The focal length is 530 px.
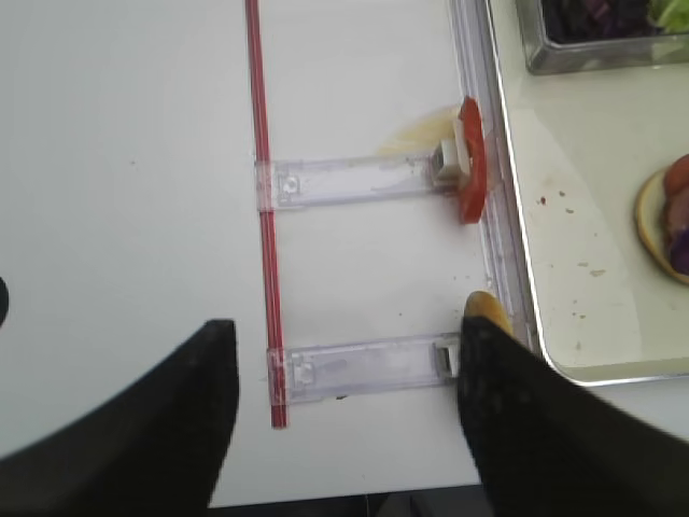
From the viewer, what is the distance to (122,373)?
1.250ft

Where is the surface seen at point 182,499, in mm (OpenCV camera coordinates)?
(-26, 43, 86)

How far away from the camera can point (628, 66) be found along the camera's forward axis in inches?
16.45

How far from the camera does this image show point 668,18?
396 millimetres

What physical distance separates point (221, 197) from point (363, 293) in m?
0.13

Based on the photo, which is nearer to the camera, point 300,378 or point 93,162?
point 300,378

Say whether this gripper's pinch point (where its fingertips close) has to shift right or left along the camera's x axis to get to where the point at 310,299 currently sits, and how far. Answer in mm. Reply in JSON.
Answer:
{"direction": "left", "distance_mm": 27}

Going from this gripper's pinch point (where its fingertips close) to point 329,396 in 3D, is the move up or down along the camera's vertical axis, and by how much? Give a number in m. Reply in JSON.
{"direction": "down", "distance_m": 0.088}

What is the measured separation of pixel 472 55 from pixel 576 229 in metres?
0.16

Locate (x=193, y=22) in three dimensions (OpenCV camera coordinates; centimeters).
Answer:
(-12.3, -17.1, 42.9)

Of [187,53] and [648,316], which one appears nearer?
[648,316]

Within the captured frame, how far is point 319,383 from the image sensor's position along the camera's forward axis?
0.38 metres

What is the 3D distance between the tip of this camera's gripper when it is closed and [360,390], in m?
0.27

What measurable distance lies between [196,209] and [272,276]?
0.257ft

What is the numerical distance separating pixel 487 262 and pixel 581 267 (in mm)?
69

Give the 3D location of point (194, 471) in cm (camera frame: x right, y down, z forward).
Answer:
(-2.6, 4.1, 9.2)

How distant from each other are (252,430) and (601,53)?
0.37 m

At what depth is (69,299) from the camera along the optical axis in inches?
15.38

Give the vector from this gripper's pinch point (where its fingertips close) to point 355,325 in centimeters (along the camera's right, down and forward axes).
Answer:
(0.6, 3.9, 26.4)

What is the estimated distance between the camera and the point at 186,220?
15.78 inches

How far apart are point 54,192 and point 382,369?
0.28 m

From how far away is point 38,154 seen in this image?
0.41m

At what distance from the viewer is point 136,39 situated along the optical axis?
1.399 feet

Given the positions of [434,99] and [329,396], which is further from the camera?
[434,99]

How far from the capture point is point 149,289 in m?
0.39
